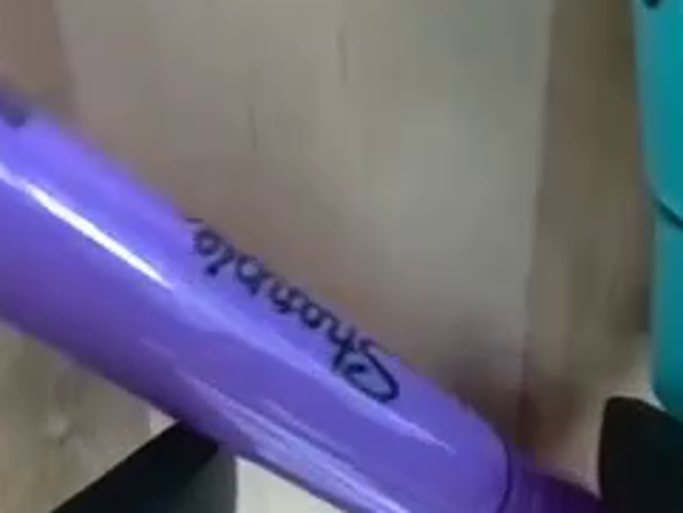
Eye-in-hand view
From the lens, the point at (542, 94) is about 83 mm away.
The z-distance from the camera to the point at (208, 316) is 80 mm.
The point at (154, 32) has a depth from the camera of 77 mm.
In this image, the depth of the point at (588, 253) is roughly 93 mm.
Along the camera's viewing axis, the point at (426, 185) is 86 mm out.
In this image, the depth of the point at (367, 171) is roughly 85 mm.
